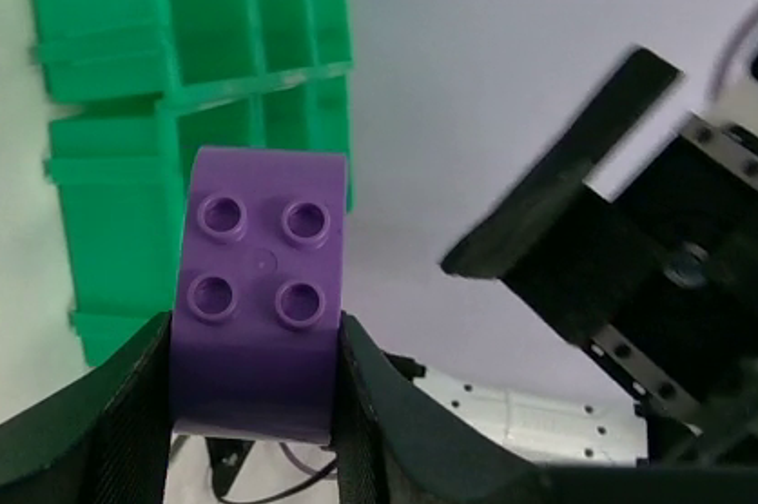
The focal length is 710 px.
what is distance of the purple lego to the camera
I need it in mm.
=> ~131 millimetres.
Hey, how wide's the purple lego (mm)?
=> ~31 millimetres.
Along whichever side is longest, how long is the purple lego (mm)?
=> ~55 millimetres.
